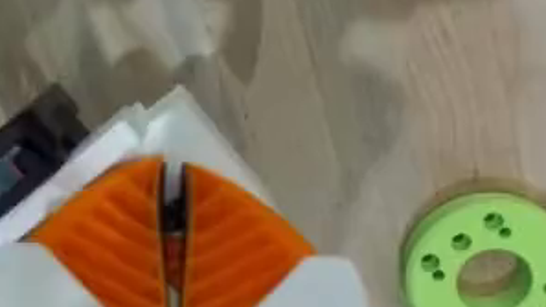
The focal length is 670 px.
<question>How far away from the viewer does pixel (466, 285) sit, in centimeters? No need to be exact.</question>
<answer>The camera is 40 cm from pixel (466, 285).</answer>
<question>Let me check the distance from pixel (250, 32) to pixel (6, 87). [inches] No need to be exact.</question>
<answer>I'd say 5 in.</answer>
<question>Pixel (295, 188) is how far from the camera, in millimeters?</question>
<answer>The depth is 381 mm.</answer>
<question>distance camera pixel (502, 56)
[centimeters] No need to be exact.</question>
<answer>Maybe 36 cm.</answer>
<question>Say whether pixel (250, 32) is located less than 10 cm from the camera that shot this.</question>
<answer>no</answer>
